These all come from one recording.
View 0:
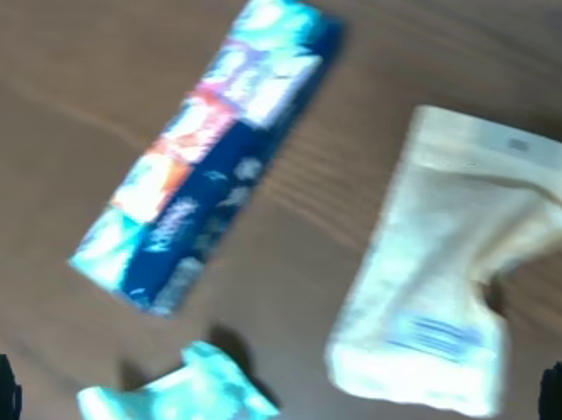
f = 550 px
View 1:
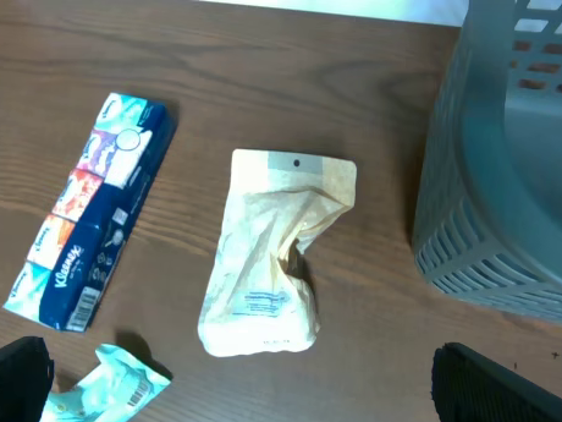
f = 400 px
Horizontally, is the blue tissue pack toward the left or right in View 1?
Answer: Left
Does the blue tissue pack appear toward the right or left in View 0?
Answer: Left
